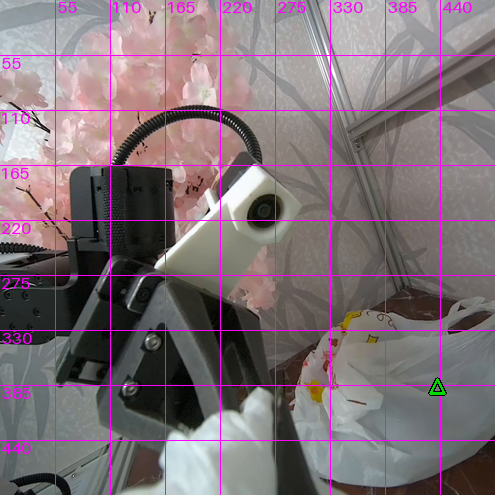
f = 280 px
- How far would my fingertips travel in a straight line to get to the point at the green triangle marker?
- 14.7 in
